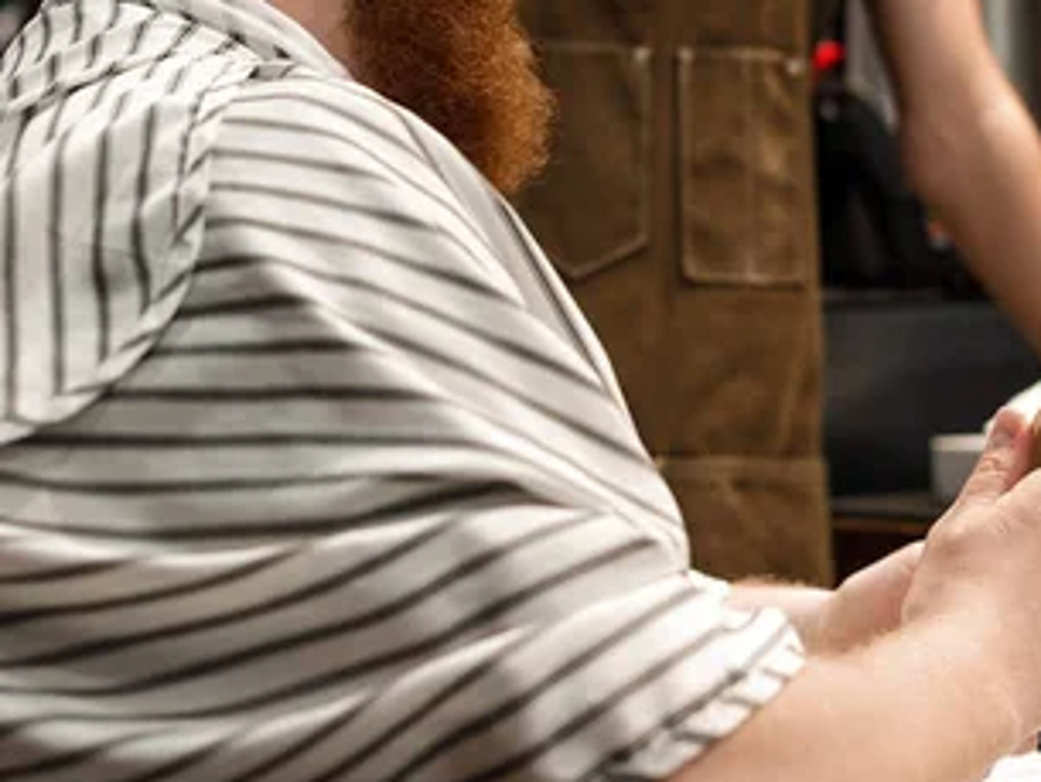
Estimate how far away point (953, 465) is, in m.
2.074
